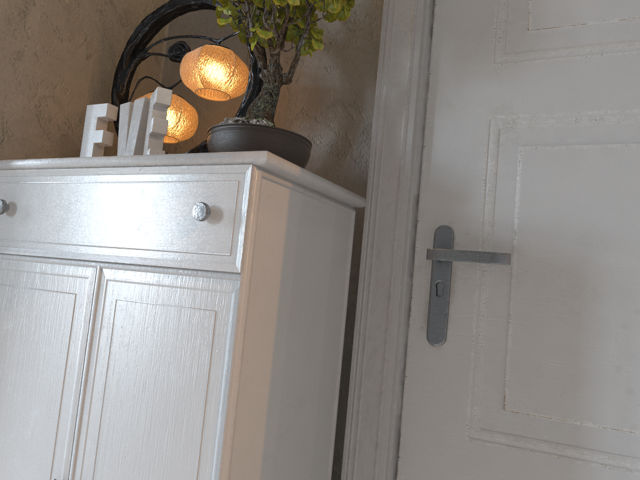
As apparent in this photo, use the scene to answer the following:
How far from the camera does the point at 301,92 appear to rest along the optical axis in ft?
4.21

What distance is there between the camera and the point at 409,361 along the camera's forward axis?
1.07 m

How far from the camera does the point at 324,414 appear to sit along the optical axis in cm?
101

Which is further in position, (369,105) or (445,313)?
(369,105)

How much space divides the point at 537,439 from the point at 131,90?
1.21 m

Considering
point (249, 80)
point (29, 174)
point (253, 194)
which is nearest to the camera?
point (253, 194)

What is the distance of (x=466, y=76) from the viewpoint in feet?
3.58

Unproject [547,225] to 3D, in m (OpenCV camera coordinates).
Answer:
(0.36, -0.03, 0.99)

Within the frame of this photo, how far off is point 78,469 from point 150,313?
279mm

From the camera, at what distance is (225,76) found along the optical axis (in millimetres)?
1136

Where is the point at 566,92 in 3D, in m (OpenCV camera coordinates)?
(0.40, -0.27, 1.01)

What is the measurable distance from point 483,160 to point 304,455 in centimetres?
63

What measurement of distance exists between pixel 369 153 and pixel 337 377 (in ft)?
1.54

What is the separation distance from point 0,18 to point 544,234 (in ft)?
3.71

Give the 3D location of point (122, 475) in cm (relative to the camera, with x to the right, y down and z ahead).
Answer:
(-33, 36, 83)

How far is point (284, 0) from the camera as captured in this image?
3.18ft

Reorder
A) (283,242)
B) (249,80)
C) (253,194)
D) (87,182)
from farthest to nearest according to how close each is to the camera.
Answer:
(249,80) > (87,182) > (283,242) > (253,194)

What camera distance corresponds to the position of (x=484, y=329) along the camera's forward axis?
1.02 meters

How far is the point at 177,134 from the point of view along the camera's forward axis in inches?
47.7

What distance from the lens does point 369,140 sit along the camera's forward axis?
3.90ft

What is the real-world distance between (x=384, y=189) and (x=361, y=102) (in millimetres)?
233

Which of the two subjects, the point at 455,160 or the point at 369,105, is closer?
the point at 455,160
